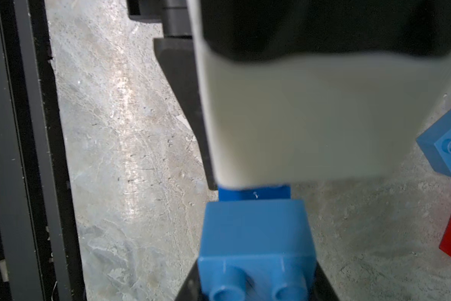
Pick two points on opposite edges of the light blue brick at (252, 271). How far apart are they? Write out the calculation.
True span ≈ 3.4 cm
Endpoints: (198, 271), (315, 271)
Span in the image = 315 - 198 = 117 px
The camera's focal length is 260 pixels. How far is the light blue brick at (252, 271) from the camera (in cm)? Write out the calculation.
Depth = focal length * true span / span in the image = 260 * 3.4 / 117 = 7.6 cm
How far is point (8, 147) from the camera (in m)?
0.166
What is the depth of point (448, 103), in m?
0.200
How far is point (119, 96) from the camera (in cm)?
17.2
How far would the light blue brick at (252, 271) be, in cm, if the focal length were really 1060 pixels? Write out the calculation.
Depth = focal length * true span / span in the image = 1060 * 3.4 / 117 = 30.8 cm
